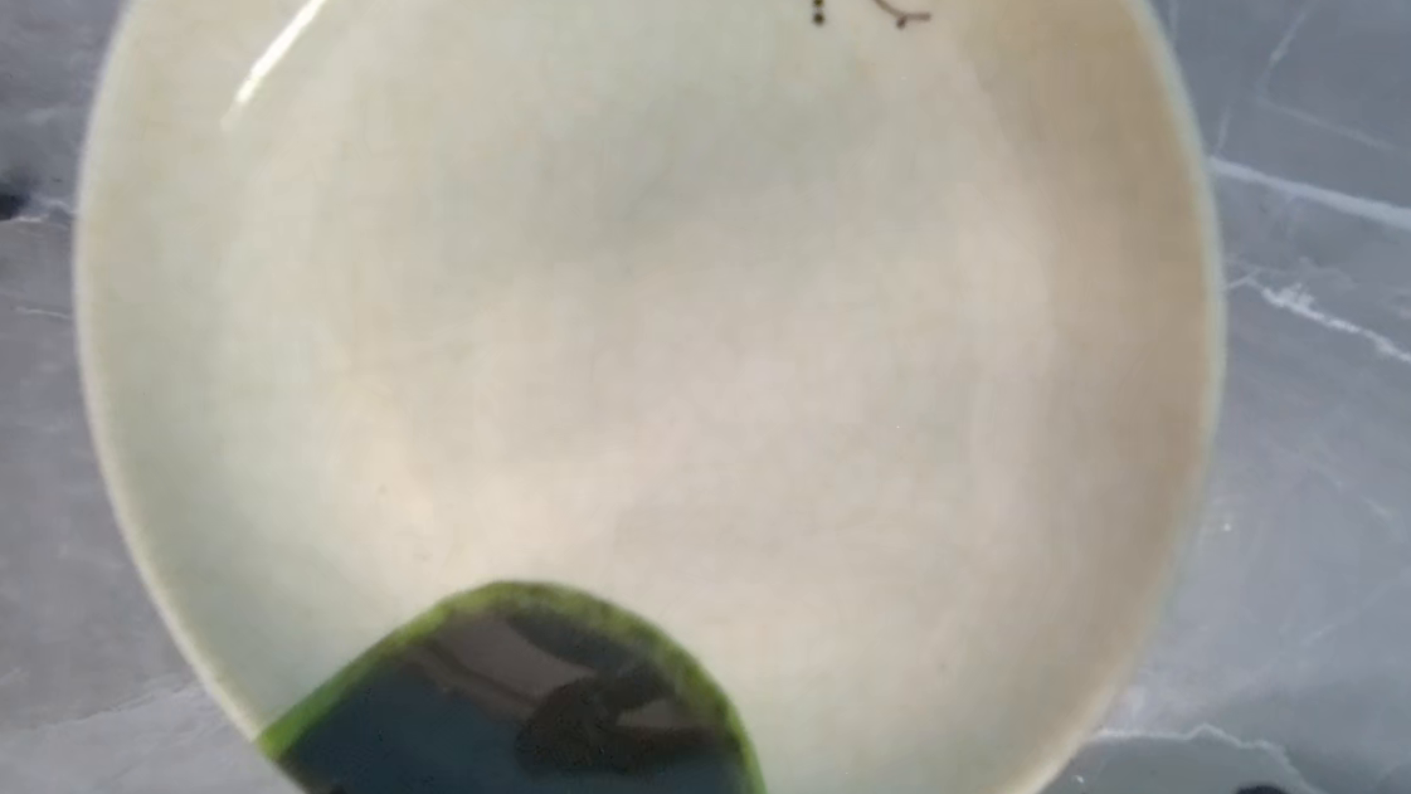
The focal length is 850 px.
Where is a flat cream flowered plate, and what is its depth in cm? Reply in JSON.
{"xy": [648, 298], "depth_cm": 13.4}
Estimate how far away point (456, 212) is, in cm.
13.3
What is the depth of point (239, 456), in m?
0.13
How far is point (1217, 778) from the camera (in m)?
0.15
